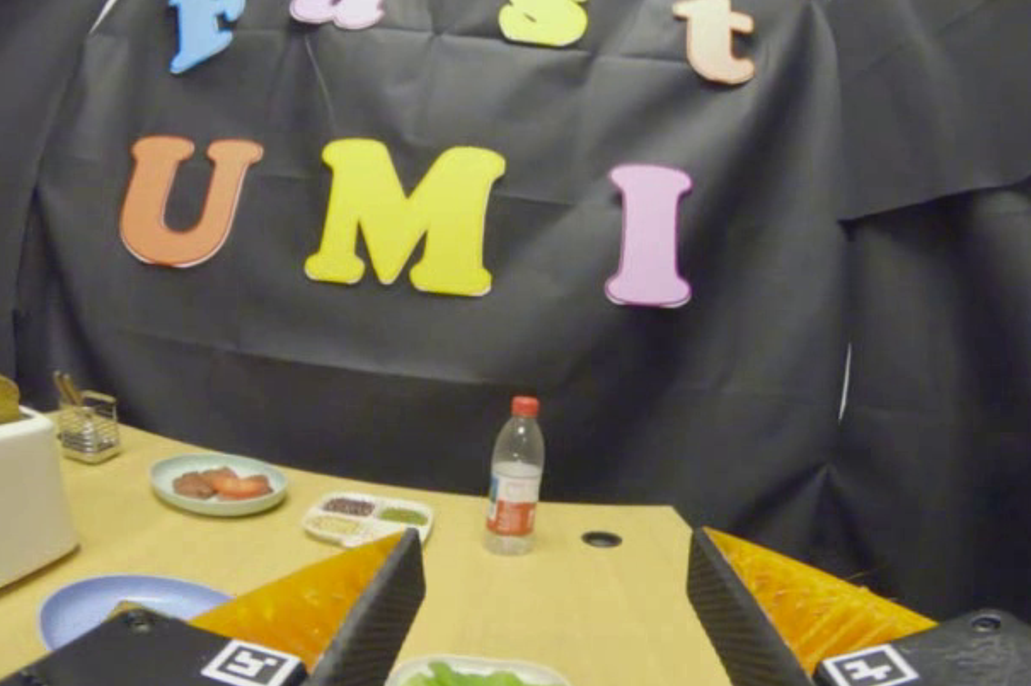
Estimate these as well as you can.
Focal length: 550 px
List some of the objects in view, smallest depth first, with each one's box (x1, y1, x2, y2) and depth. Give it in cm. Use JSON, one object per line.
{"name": "white plate", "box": [302, 492, 435, 546], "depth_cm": 58.9}
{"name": "clear plastic bottle", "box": [484, 395, 544, 555], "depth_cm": 62.9}
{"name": "colourful foam letter", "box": [119, 136, 264, 269], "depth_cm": 88.6}
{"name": "colourful foam letter", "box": [305, 140, 506, 296], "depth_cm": 100.0}
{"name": "colourful foam letter", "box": [605, 163, 692, 308], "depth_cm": 105.0}

